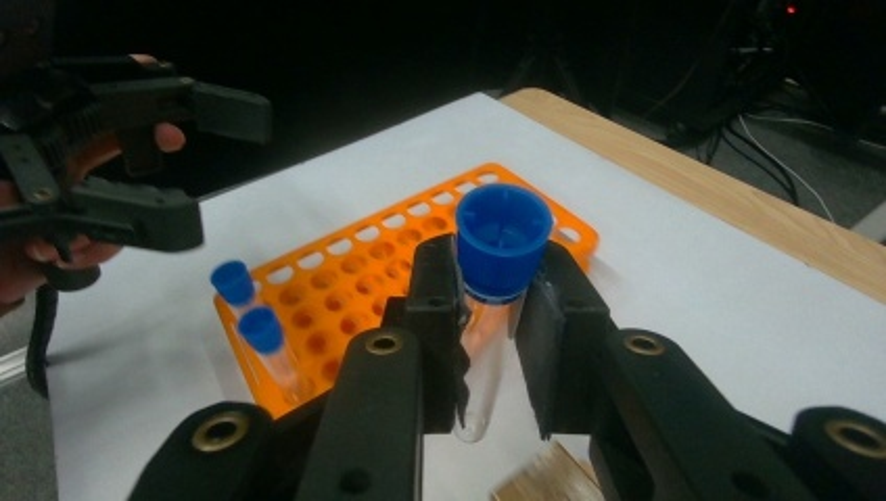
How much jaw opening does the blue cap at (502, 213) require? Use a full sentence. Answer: A gripper closing on the blue cap at (502, 213) needs an opening of about 1.4 cm.
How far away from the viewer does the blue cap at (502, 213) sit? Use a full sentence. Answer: From where the picture was taken, the blue cap at (502, 213) is about 7.7 cm away.
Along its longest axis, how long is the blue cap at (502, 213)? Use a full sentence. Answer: In the real world, the longest dimension of the blue cap at (502, 213) is about 2.1 cm.
